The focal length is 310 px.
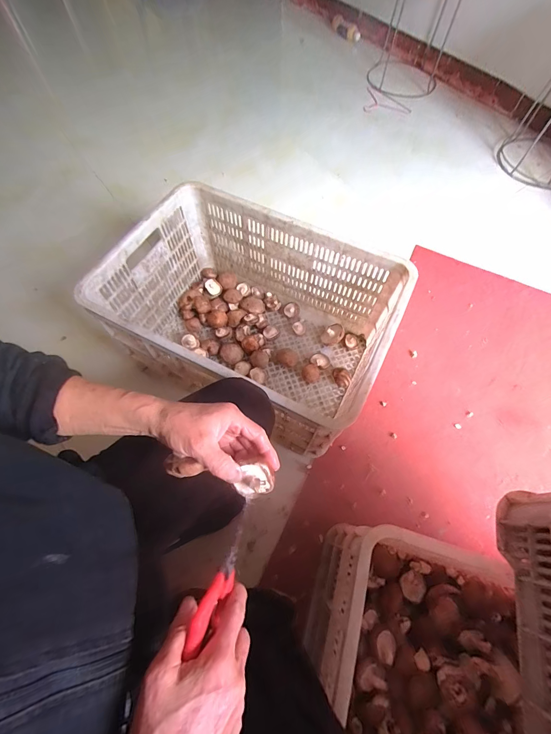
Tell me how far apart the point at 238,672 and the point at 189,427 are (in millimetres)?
211

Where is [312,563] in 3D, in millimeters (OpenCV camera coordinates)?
(78, 419, 667)

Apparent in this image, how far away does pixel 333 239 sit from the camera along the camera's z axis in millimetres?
693

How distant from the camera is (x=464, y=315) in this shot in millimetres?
951

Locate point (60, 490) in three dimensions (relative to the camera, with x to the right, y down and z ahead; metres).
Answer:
(-0.186, 0.107, 0.271)

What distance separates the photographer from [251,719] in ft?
1.247

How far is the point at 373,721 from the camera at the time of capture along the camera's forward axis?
0.474m

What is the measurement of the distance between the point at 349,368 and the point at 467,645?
1.940 ft

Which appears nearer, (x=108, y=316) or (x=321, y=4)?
(x=108, y=316)

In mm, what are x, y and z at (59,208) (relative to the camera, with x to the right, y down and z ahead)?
(-881, -645, 1279)

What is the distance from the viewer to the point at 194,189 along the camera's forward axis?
0.757 meters

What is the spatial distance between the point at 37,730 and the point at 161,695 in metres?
0.080

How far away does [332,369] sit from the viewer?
0.872 m

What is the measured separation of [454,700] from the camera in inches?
18.48

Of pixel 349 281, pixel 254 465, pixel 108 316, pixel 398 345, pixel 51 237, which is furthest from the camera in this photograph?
pixel 51 237

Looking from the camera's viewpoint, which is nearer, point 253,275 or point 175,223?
point 175,223

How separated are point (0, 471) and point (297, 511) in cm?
60.8

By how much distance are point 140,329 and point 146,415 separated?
0.300 m

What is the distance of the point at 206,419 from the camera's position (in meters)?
0.330

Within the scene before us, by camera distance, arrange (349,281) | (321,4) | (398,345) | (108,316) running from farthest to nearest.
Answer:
(321,4) > (398,345) > (349,281) > (108,316)

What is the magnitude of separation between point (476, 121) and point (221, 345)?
1.455 metres

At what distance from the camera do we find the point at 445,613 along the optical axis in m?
0.545
